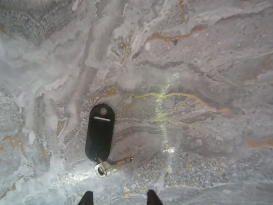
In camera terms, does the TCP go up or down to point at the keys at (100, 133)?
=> up
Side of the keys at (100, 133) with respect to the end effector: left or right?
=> left
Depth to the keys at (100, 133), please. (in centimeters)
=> 12.2
